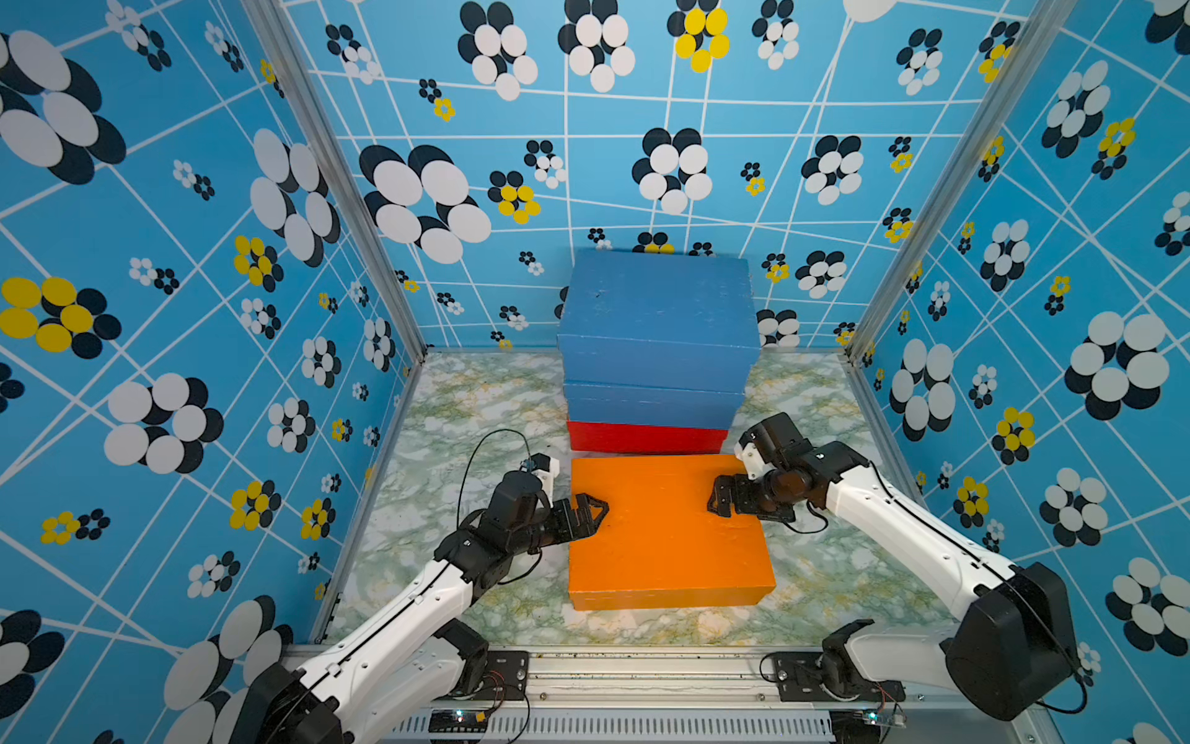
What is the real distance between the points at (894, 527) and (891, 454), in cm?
66.0
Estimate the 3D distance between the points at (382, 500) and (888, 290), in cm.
123.6
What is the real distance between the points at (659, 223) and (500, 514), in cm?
69.4
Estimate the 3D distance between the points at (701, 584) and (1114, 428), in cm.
61.4
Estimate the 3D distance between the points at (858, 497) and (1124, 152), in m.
0.603
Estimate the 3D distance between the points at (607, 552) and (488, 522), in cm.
24.6
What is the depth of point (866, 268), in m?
1.059
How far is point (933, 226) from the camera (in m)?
0.947
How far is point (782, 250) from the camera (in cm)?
103.9
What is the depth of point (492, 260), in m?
1.059
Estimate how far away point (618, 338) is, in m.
0.753
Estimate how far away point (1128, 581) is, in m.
0.608
